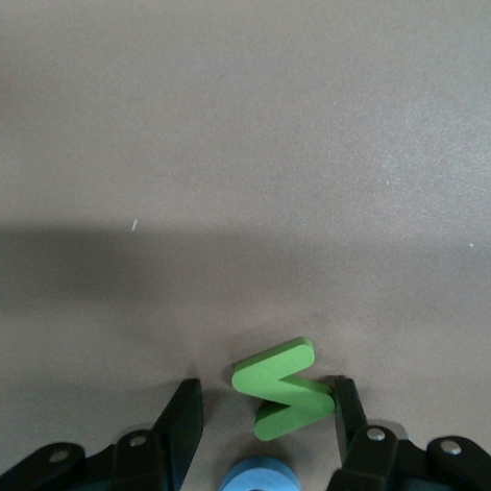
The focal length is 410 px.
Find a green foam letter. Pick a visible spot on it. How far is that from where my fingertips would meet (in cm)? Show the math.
Where the fingertips would meet: at (267, 398), depth ≈ 16.4 cm
Green foam letter: at (302, 400), depth ≈ 14.9 cm
Ahead = object depth - fingertip depth = 14.9 - 16.4 = -1.5 cm
Right of the fingertips ≈ 1.4 cm
Down from the fingertips ≈ -0.5 cm
Distance = √(ahead² + right² + down²) = √((-1.5)² + 1.4² + (-0.5)²) = 2.1 cm
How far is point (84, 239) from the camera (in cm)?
14.8
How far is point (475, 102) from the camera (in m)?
0.149
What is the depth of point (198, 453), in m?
0.158
